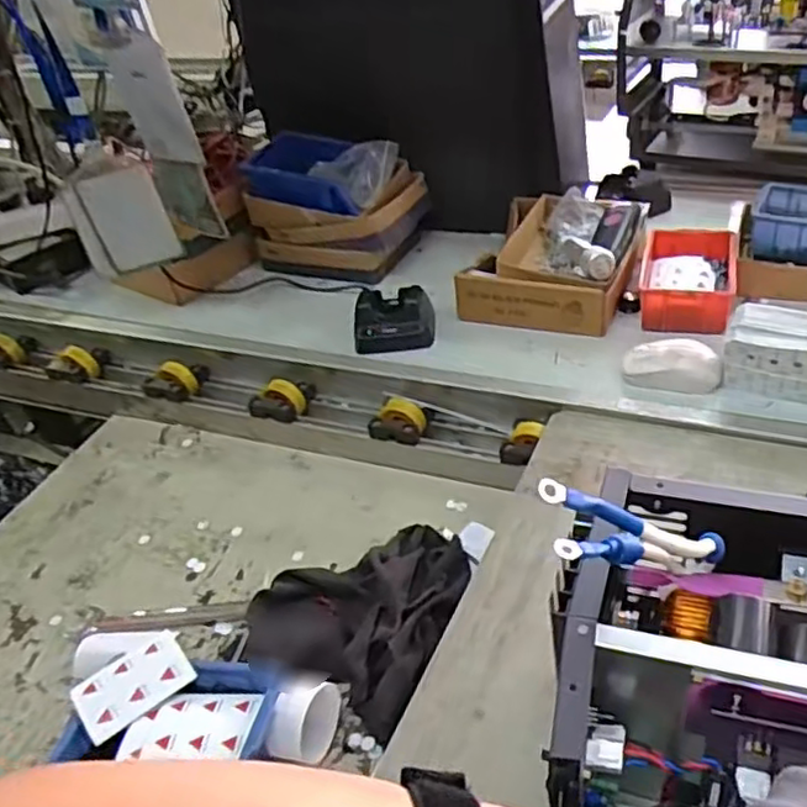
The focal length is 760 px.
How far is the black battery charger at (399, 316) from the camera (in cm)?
85.0
